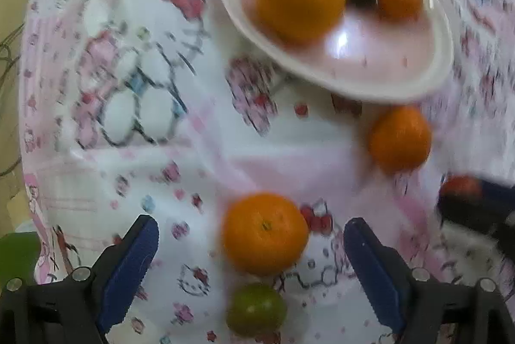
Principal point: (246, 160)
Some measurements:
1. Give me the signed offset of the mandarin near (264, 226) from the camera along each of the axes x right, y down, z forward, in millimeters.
(7, 37, 121)
